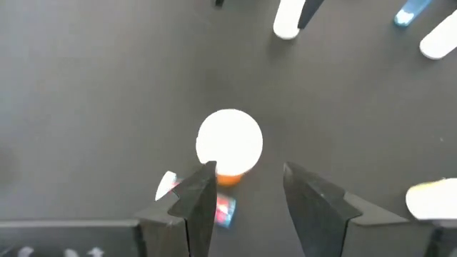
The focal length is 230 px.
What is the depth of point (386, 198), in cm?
22.1
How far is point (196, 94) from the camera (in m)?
0.248
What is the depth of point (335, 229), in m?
0.063
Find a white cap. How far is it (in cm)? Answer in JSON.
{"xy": [228, 140], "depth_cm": 16.2}
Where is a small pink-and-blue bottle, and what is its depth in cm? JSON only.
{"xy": [225, 211], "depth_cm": 18.6}
